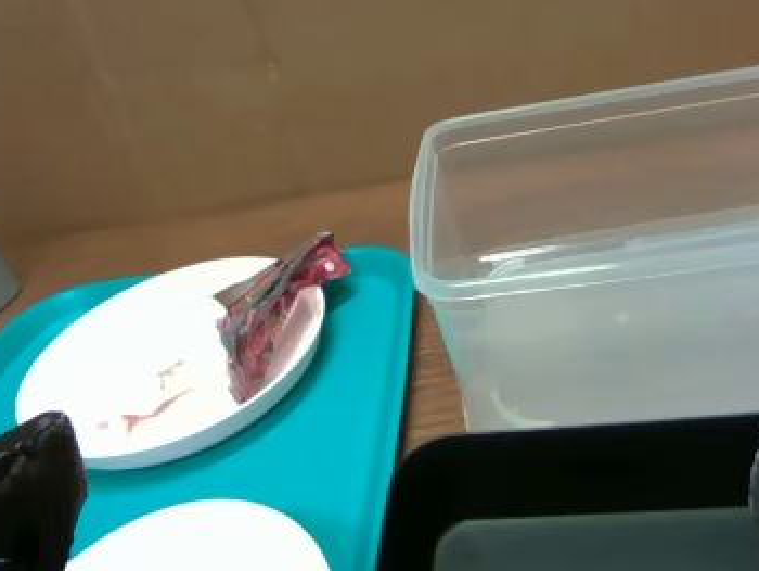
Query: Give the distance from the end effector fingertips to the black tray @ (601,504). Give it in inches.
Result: My estimate: 9.0 inches.
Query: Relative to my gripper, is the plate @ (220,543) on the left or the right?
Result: Left, that's it.
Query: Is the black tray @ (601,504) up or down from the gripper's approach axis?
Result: It's down.
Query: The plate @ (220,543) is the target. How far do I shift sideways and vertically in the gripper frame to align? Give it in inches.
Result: It's 3.0 inches to the left and 6.4 inches down in the gripper's frame.
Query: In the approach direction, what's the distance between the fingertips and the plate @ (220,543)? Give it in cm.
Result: 11.7 centimeters ahead.
